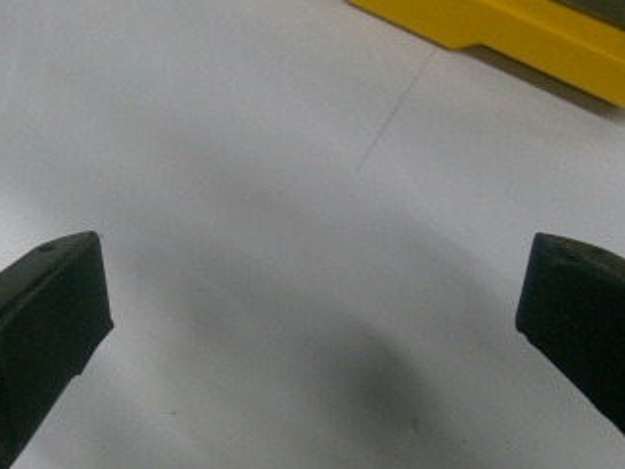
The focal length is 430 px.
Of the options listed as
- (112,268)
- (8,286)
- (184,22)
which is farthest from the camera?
(184,22)

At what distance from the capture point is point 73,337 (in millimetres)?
73

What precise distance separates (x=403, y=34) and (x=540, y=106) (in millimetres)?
61

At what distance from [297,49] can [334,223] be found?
0.248 feet

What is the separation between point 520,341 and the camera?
0.131 metres

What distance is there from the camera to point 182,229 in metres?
0.128

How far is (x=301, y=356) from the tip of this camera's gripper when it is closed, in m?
0.028

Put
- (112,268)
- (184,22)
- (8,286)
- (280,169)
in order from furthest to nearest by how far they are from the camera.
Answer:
(184,22) > (280,169) > (112,268) > (8,286)

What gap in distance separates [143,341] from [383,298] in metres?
0.070

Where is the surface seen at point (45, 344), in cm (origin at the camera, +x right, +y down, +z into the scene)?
(-4.3, 1.8, 6.5)

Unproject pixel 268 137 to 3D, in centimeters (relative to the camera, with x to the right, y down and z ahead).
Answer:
(-1.6, -3.4, 14.7)

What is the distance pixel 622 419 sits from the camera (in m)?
0.073

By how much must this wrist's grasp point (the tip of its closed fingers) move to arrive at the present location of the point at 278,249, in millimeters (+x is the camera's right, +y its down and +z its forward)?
(-10, -2, 18)

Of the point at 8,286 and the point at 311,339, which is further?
the point at 311,339

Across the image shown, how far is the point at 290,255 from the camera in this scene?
130mm

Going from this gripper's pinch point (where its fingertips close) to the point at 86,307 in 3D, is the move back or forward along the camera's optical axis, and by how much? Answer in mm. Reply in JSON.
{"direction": "back", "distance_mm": 35}

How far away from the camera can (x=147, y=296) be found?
0.386ft

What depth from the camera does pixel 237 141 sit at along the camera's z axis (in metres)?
0.144

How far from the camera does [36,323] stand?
6.3 cm

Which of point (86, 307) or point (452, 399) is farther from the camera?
point (452, 399)

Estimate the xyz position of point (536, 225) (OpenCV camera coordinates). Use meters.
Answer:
(0.075, -0.003, 0.149)

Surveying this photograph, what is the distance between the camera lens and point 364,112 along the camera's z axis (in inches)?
6.22

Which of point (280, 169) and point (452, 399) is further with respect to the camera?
point (280, 169)

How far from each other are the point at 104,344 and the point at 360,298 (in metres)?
0.073

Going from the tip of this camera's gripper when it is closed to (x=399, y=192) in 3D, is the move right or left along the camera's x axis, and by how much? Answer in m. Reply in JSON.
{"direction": "right", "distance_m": 0.030}

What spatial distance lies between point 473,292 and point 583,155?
7.5 centimetres

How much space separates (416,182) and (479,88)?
5.4 centimetres
